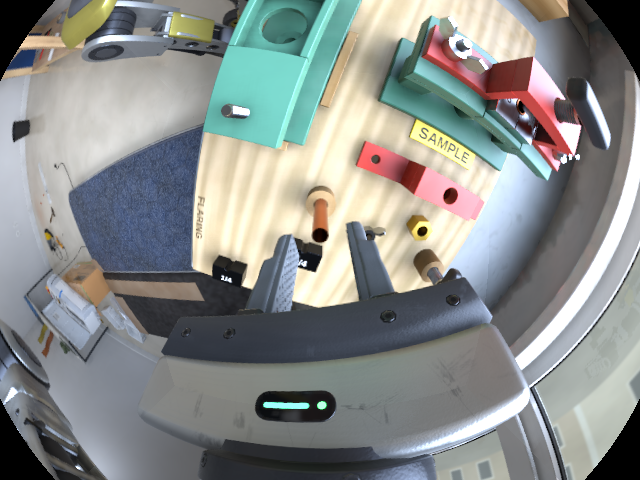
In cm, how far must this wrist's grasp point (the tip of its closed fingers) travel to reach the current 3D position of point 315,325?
9.6

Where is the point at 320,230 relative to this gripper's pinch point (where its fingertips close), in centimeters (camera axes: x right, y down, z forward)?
(-0.1, -0.8, 2.5)

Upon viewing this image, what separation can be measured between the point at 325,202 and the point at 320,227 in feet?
0.20

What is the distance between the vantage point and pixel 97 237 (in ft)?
3.51

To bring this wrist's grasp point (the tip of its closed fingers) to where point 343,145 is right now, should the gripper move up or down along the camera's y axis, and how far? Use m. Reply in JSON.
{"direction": "up", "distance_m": 0.096}

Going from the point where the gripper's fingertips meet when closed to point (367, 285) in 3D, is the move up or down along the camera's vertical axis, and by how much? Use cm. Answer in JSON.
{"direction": "down", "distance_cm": 1.9}

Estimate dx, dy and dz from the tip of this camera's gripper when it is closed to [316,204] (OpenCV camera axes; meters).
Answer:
(-0.004, -0.034, 0.050)

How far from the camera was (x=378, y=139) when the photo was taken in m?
0.20

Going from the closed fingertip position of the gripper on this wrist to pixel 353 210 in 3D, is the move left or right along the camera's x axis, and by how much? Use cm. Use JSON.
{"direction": "right", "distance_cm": 3.7}

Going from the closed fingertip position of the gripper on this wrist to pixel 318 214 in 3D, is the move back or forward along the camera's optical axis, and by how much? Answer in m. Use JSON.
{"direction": "forward", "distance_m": 0.025}

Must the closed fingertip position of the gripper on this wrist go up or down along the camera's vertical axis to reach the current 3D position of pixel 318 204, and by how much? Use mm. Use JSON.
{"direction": "up", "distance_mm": 33}

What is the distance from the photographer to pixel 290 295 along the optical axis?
0.12 metres

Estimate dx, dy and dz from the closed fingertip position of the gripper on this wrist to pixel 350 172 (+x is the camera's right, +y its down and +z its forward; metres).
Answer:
(0.031, -0.071, 0.065)

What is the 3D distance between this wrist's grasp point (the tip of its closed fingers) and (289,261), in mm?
33

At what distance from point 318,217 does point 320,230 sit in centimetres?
1.2

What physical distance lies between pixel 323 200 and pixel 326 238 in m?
0.06

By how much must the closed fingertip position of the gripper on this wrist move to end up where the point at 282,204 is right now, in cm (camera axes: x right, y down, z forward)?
(-4.3, -4.0, 8.4)

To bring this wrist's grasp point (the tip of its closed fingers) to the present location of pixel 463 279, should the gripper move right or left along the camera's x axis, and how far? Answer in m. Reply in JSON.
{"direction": "right", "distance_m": 0.046}

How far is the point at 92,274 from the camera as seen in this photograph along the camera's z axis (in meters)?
1.18

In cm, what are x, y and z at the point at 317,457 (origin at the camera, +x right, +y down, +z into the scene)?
(0.0, 3.9, 2.4)
